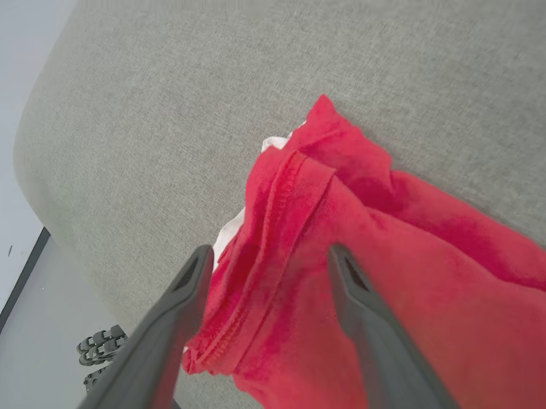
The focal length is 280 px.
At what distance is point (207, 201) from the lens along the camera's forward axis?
21.0 cm

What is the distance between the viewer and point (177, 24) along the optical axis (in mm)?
277

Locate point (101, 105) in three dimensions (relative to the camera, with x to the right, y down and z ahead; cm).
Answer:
(-19.2, -11.1, 31.6)

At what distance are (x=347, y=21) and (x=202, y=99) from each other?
118 mm

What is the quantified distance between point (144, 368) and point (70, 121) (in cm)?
39.6

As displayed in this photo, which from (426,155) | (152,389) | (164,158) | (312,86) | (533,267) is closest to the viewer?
(152,389)

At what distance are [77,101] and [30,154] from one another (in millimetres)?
146

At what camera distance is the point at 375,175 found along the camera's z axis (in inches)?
5.26

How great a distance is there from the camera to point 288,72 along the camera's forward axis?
199 mm

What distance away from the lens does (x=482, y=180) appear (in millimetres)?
133

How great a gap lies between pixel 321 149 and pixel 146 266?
183 millimetres

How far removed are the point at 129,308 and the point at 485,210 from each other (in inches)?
10.93

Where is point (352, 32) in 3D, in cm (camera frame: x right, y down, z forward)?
(4.9, -10.8, 18.4)

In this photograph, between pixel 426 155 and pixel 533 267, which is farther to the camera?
pixel 426 155

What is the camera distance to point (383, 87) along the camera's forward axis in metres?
0.166

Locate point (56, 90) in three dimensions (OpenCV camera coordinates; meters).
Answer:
(-0.311, -0.164, 0.398)

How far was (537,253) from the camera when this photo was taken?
0.366 ft

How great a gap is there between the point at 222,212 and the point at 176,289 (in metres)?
0.121

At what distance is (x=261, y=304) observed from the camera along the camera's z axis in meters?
0.126

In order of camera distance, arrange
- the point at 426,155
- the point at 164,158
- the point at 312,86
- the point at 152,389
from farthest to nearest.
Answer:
1. the point at 164,158
2. the point at 312,86
3. the point at 426,155
4. the point at 152,389

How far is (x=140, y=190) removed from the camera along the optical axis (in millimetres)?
254

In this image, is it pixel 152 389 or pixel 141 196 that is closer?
pixel 152 389

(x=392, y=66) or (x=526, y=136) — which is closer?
(x=526, y=136)
